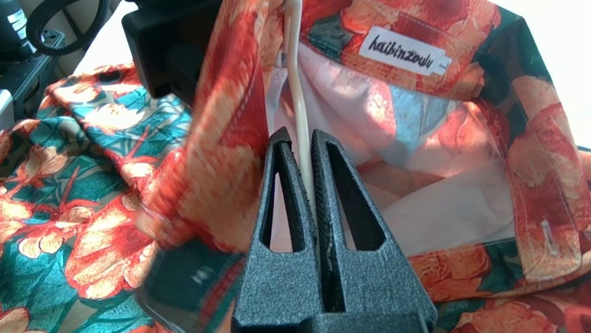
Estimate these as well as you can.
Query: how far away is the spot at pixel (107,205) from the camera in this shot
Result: Around 30.1 cm.
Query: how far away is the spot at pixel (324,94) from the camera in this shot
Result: Around 16.7 cm.
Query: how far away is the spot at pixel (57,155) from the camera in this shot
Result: Around 33.9 cm.
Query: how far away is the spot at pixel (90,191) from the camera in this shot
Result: Around 31.3 cm.
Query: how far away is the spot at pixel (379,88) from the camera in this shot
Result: Around 18.0 cm.
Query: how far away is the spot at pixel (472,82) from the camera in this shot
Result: Around 19.3 cm.
